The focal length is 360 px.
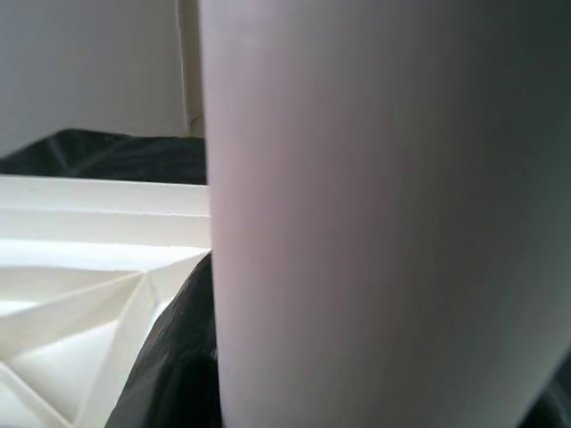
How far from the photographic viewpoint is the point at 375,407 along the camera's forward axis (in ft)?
0.22

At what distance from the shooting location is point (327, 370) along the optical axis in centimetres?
6.5

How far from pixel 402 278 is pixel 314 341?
19 mm

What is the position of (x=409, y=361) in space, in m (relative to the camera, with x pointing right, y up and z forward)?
(0.022, -0.027, 0.063)

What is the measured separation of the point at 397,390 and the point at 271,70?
0.194 ft

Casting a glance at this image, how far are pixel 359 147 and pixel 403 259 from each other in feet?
0.06

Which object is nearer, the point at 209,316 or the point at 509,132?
the point at 509,132

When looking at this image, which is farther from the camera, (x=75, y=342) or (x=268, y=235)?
(x=75, y=342)

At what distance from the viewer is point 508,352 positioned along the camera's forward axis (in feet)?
0.20

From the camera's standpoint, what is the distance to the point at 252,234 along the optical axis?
0.06 meters

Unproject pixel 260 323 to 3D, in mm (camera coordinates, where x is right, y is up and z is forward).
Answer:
(-4, -20, 63)

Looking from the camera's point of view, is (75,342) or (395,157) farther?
(75,342)

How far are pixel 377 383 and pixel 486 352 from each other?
0.064 feet

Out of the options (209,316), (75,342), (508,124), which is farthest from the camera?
(75,342)

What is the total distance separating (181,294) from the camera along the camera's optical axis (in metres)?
0.07

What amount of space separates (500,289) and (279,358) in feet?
0.13

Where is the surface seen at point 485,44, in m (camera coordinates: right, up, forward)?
(0.025, 0.021, 0.045)

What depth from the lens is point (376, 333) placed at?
0.06 metres

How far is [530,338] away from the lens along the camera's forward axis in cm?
6.0

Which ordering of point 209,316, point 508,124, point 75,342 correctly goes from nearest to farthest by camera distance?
point 508,124, point 209,316, point 75,342

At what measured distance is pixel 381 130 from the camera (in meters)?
0.05

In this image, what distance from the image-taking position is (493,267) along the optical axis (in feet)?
0.18
